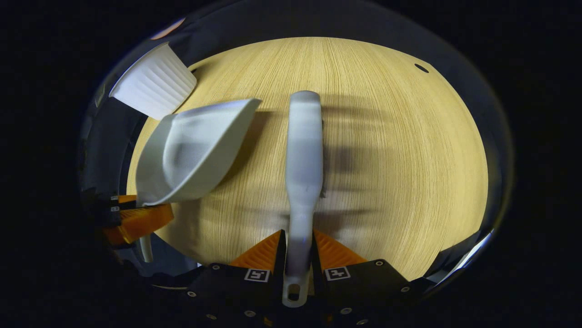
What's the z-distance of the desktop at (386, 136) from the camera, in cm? About 16.9 centimeters
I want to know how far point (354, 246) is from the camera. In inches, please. About 5.7 inches
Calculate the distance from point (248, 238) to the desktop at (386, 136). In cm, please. About 24.6 centimeters
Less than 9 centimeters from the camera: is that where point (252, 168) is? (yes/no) No
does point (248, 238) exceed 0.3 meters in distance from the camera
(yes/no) No
